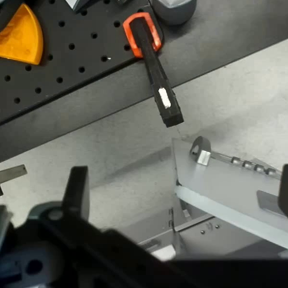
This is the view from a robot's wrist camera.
How far is the spot at pixel x=161, y=129 to the spot at pixel x=1, y=249 (inches)? Roughly is fine.
39
Give the depth of the spot at pixel x=1, y=249 relative to the camera. I need it in inches. Roughly is fine.
4
how much further back is the spot at pixel x=161, y=129 compared to the spot at pixel x=99, y=90
I need it in inches. Roughly is fine.
28
From where this photo was taken, how far away is the spot at pixel x=217, y=238 (inches)? Roughly is fine.
31
Say whether the spot at pixel x=127, y=149 is located less than 31 inches from the camera that shot this. True or false?
False
